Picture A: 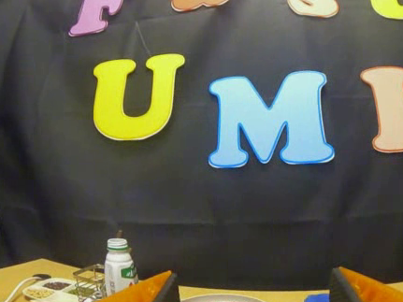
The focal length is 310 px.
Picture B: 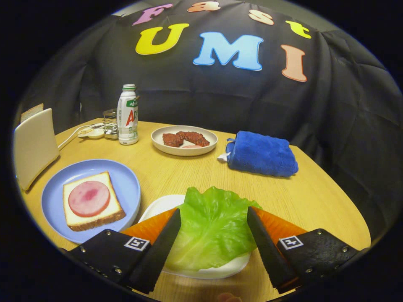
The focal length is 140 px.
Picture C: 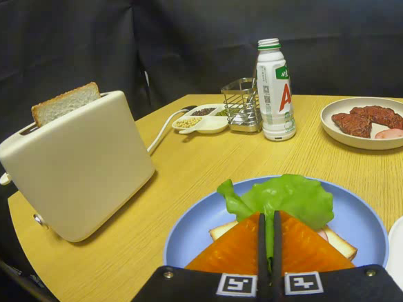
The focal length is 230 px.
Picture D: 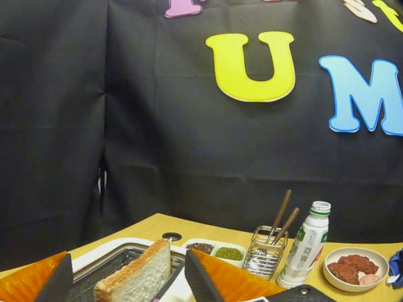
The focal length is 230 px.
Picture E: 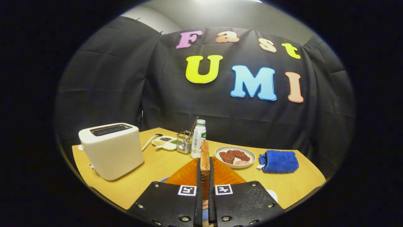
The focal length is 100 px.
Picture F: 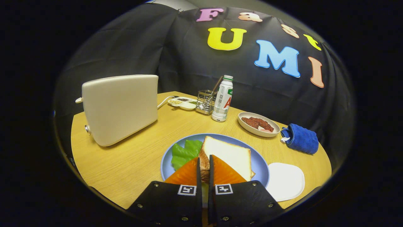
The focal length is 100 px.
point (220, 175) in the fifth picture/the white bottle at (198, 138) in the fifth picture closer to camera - Point (220, 175) in the fifth picture.
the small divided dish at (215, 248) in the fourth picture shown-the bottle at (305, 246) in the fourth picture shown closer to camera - The bottle.
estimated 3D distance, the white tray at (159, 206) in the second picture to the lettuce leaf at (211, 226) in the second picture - 3.8 in.
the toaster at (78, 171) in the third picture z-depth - 10.1 in.
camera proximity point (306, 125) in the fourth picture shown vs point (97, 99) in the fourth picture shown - Point (306, 125) in the fourth picture shown.
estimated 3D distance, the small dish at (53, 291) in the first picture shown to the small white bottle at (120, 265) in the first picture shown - 9.8 in.
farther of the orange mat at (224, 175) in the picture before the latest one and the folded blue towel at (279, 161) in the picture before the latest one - The folded blue towel.
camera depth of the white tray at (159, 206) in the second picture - 7.5 in.
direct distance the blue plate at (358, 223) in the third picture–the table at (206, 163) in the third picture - 10.5 in.
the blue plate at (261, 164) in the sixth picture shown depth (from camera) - 7.1 in.
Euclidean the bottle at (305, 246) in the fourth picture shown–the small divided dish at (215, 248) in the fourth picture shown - 8.8 in.
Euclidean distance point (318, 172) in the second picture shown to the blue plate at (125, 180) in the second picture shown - 21.3 in.
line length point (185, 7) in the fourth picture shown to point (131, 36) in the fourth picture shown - 12.1 in.
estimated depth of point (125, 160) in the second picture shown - 12.7 in.
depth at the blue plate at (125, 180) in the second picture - 8.6 in.
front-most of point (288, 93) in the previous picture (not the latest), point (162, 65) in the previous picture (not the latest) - Point (288, 93) in the previous picture (not the latest).
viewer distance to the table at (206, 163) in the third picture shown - 15.5 in.
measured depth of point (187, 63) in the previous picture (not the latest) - 32.7 in.
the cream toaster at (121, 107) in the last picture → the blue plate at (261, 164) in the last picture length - 13.2 in.
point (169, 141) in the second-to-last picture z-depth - 20.6 in.
